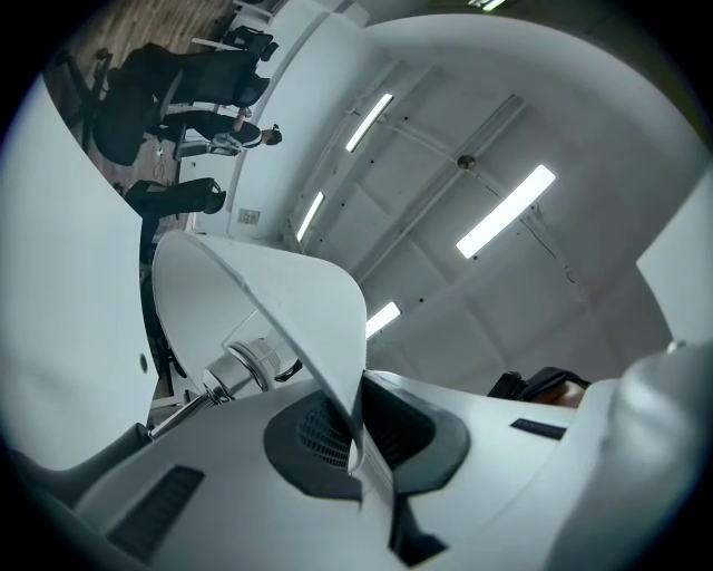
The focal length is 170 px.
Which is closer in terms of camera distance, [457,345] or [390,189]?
[457,345]

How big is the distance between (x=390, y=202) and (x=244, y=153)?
3266mm

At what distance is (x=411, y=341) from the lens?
2.89 metres

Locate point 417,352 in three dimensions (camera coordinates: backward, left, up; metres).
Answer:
(-2.829, -1.059, -1.174)

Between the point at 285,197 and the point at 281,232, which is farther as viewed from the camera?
the point at 281,232

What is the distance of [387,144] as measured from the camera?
8.954 feet

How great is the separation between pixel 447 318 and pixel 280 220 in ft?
15.74

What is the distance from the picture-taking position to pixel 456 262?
2.33m

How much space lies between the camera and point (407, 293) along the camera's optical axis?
290.5 cm

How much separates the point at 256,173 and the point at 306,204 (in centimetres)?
142.0

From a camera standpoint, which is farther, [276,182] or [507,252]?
[276,182]

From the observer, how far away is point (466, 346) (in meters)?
2.28

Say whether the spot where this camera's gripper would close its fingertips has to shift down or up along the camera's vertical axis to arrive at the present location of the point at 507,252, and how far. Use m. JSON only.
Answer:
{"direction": "up", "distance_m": 0.530}

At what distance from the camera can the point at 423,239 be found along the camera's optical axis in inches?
103.29

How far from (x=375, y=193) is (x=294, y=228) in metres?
2.45

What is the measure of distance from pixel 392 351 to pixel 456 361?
46.87 inches

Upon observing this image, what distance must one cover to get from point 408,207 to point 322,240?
234.5 centimetres

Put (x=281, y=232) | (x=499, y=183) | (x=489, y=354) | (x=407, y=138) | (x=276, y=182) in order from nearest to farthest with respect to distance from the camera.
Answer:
(x=499, y=183)
(x=489, y=354)
(x=407, y=138)
(x=276, y=182)
(x=281, y=232)

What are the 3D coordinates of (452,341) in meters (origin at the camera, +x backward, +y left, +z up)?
(-2.419, -1.508, -0.865)

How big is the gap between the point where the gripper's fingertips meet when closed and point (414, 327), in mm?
2971

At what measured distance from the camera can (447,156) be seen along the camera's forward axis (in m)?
1.95

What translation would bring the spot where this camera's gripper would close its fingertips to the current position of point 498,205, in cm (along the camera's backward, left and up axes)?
(-113.2, -132.9, 83.4)

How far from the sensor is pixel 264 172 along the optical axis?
317.4 cm

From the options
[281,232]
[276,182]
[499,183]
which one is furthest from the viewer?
[281,232]

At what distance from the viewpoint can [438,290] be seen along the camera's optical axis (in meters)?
2.54

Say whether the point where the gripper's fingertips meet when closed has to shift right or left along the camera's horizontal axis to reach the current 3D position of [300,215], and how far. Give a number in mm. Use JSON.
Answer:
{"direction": "left", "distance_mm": 1537}

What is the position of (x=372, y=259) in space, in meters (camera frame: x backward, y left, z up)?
(-3.181, -0.278, 0.539)
